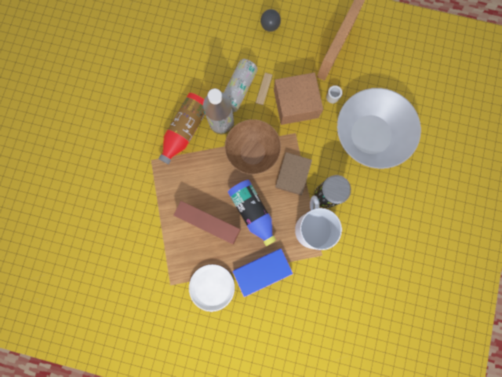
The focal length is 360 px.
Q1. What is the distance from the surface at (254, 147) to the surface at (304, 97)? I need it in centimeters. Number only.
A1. 18.1

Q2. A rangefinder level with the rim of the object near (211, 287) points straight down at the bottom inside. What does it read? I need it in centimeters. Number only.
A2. 1.7

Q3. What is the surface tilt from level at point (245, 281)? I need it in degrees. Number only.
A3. 0

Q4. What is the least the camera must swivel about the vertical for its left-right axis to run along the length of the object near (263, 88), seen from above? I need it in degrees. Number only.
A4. 73

